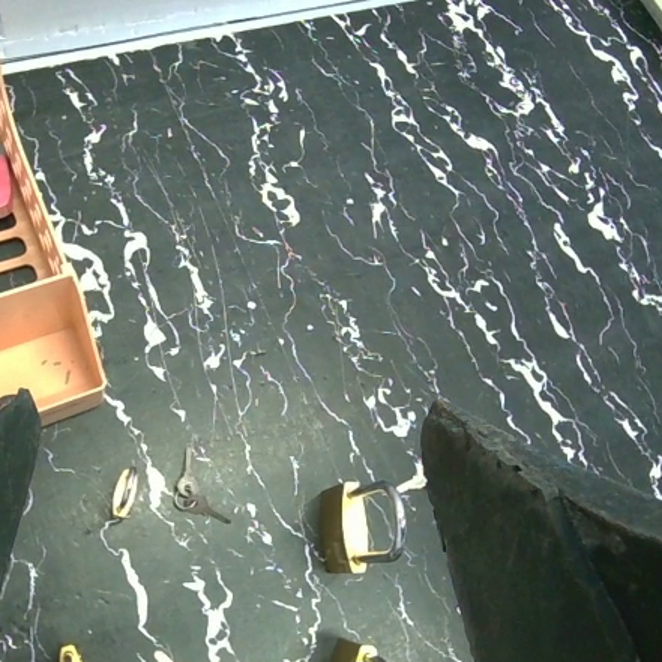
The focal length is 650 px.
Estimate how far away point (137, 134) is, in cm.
53.8
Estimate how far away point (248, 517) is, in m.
0.448
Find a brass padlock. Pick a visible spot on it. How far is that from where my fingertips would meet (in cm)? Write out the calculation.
Where the fingertips would meet: pixel (224, 407), depth ≈ 14.9 cm
Brass padlock: pixel (346, 526), depth ≈ 41.6 cm
Forward = object depth - fingertip depth = 41.6 - 14.9 = 26.7 cm
Right of the fingertips ≈ 7.4 cm
Down from the fingertips ≈ 10.8 cm
Straight-line distance = sqrt(forward^2 + right^2 + down^2) = sqrt(26.7^2 + 7.4^2 + 10.8^2) = 29.7 cm
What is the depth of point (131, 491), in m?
0.431
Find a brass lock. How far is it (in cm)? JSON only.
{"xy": [71, 655], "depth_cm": 36.8}
